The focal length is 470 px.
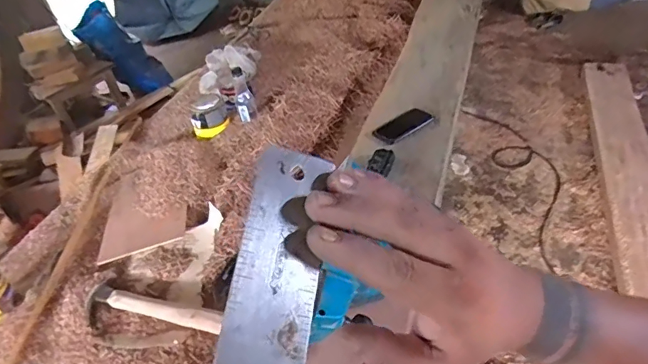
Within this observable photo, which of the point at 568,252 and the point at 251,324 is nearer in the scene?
the point at 251,324

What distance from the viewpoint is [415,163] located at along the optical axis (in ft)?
3.427

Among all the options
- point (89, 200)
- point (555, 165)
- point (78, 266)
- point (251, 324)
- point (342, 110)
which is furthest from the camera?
point (555, 165)

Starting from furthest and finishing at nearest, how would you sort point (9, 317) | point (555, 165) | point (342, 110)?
point (555, 165), point (342, 110), point (9, 317)

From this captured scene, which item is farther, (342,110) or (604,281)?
(604,281)

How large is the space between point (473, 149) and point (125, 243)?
2057 millimetres

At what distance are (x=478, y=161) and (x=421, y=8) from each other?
102.2 centimetres

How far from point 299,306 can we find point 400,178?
825 mm

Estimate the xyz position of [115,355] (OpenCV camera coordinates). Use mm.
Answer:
(-384, 321, 859)

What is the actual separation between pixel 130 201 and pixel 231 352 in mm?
1057

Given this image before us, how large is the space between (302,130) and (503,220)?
4.203 feet

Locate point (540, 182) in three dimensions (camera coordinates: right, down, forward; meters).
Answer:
(1.109, 0.002, 2.389)

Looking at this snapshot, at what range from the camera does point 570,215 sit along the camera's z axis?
2.167 metres

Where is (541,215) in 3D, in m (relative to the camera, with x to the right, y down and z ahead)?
(1.016, 0.155, 2.176)

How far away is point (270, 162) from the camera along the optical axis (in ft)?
3.855

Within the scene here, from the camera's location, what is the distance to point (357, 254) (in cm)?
23.8

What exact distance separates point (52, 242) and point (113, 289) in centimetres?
30.0

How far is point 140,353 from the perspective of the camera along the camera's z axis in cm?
85.3

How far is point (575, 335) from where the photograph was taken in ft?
1.005

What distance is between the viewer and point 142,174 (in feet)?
4.099

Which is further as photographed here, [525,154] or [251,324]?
[525,154]

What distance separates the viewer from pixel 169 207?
1.121 meters

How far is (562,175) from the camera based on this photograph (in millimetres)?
2360
